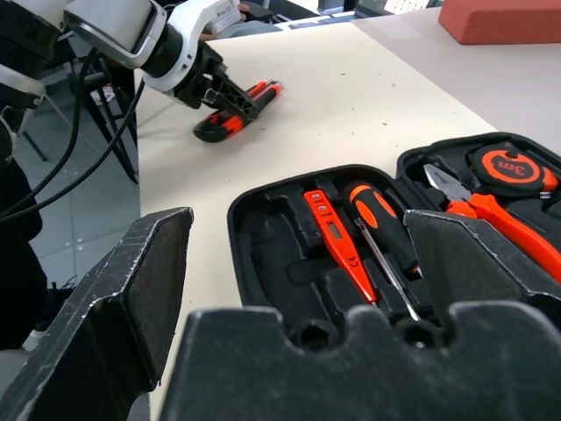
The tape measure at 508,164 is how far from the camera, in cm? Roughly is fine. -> 29
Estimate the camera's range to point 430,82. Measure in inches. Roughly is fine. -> 18
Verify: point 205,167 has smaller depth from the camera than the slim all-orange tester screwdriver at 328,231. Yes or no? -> No
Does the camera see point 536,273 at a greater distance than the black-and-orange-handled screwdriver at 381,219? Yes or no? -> No
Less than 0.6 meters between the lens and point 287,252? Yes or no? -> Yes
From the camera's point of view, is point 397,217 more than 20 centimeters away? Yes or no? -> Yes
